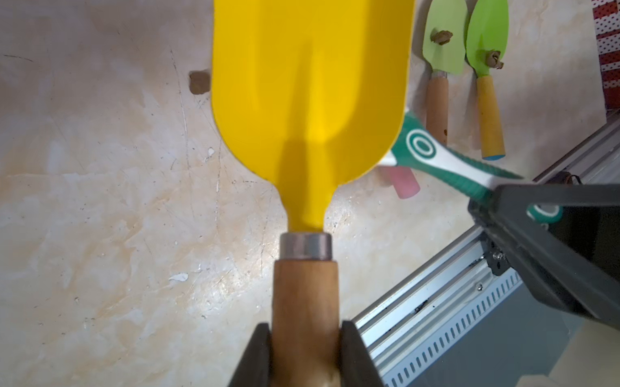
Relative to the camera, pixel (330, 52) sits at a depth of 10 cm.
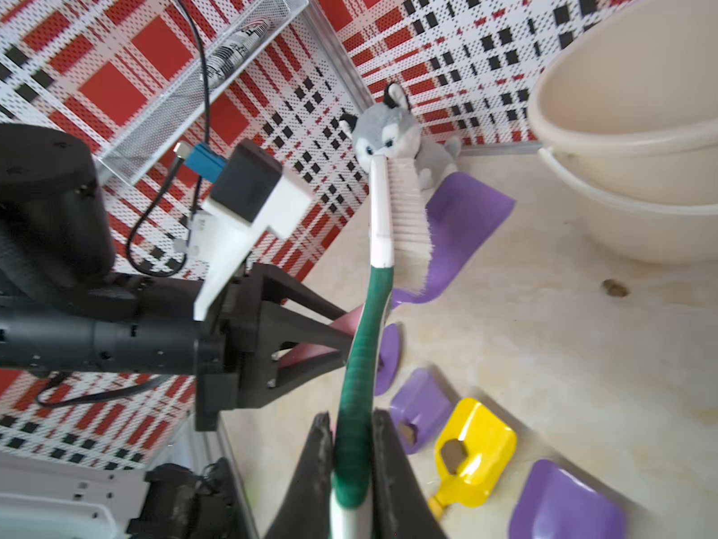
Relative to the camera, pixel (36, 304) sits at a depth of 15 cm.
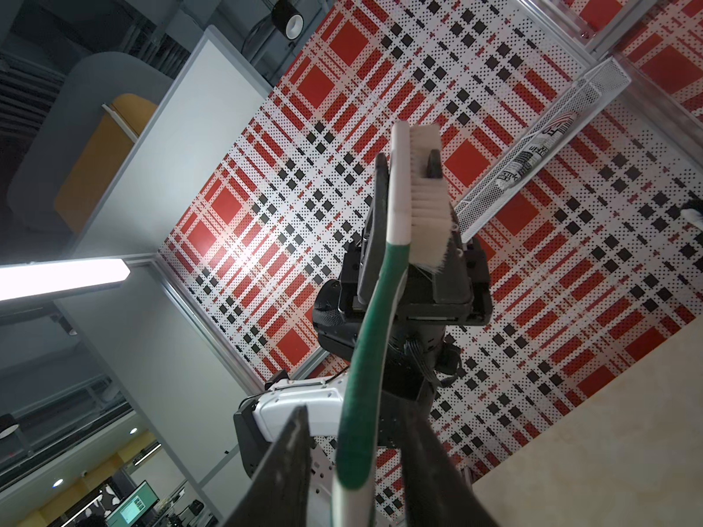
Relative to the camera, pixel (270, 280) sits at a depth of 76 cm.
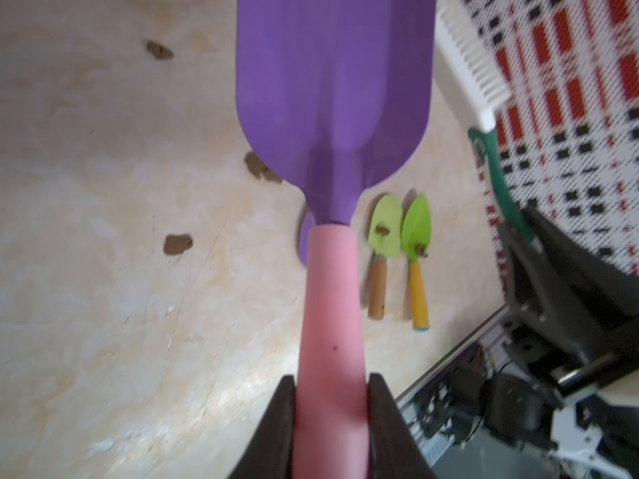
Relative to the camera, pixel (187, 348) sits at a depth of 29 cm.
